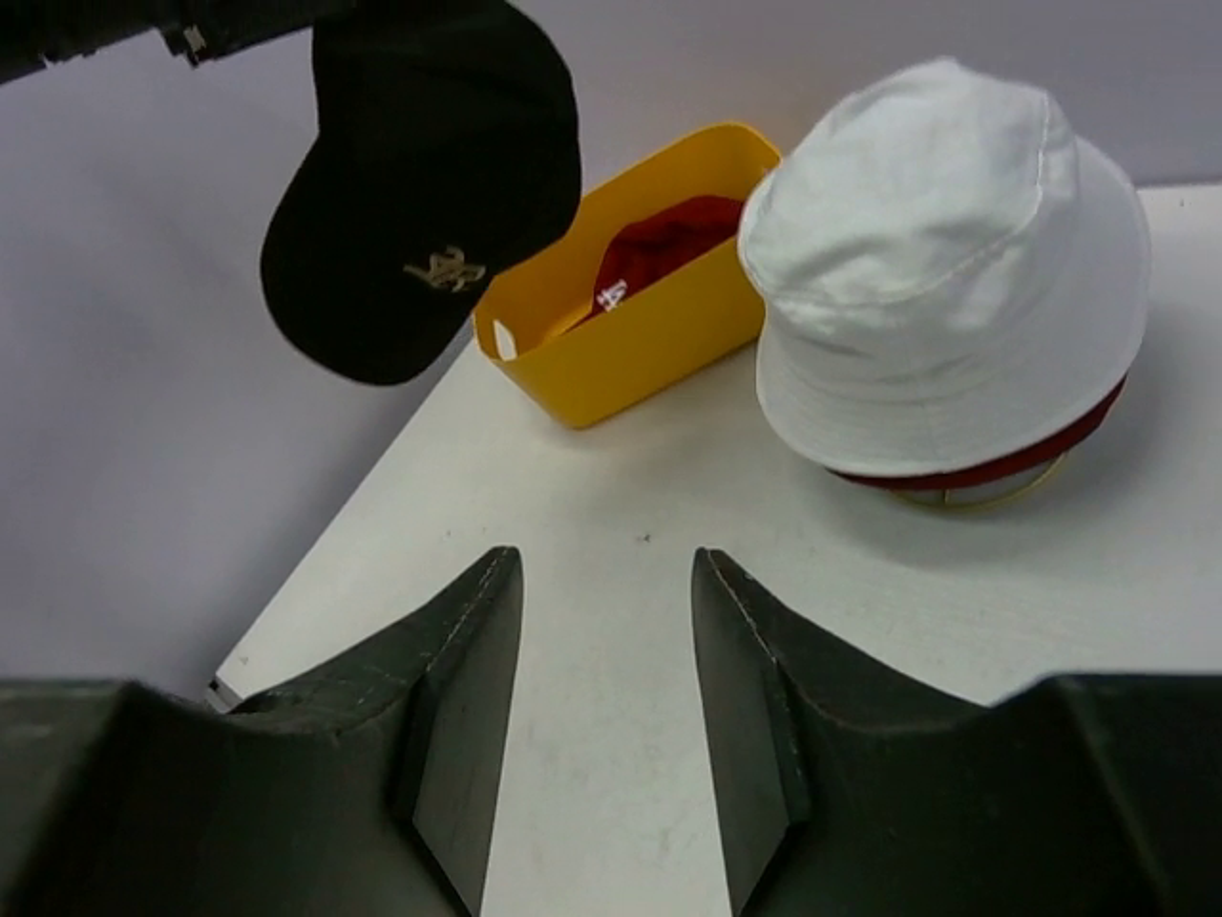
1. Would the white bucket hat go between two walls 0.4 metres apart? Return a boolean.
True
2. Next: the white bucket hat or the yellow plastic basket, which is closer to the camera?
The white bucket hat
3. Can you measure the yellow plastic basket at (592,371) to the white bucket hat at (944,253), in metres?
Approximately 0.362 metres
